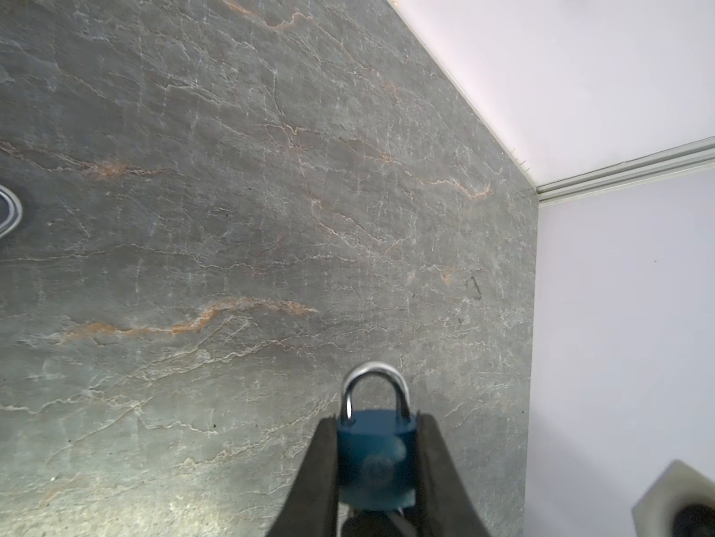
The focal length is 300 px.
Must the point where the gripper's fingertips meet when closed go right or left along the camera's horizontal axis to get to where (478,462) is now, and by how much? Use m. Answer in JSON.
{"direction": "right", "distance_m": 0.179}

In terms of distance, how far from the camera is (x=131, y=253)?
0.215 m

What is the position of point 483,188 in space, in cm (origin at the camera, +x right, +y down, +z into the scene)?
(22.6, -13.3, 52.6)

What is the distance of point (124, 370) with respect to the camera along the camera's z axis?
0.208 metres

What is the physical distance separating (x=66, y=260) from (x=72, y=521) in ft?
0.478

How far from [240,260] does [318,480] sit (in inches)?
8.53

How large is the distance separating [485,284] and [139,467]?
18.86 inches

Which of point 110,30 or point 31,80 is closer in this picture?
point 31,80

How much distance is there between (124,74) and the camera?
221 millimetres

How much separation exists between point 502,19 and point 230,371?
551 millimetres

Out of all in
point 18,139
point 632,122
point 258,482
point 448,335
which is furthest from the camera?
point 632,122

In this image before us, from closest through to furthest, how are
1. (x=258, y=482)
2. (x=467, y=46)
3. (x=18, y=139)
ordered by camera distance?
(x=18, y=139)
(x=258, y=482)
(x=467, y=46)

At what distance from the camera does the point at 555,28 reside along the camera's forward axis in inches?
16.60

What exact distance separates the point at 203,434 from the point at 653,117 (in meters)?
0.780

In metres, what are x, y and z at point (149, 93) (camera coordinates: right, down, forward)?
(-0.154, -0.121, 0.229)

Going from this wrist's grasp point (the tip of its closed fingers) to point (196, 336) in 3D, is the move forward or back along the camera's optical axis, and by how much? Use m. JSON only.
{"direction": "forward", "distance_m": 0.140}

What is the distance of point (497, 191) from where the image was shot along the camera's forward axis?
22.01 inches

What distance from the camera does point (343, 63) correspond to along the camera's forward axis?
34.8cm

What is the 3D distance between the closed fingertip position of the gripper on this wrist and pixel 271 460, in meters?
0.210

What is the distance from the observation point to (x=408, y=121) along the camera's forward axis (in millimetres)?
412

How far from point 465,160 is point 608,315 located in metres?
0.394

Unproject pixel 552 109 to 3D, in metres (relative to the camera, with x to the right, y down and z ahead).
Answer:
(0.360, -0.272, 0.535)

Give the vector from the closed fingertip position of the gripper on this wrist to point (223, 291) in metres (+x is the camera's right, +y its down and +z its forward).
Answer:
(-0.111, -0.033, 0.155)

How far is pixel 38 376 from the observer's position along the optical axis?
18.5cm

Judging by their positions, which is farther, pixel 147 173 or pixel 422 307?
pixel 422 307

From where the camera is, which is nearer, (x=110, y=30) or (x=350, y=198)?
(x=110, y=30)

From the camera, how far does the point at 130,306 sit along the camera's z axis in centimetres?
21.3
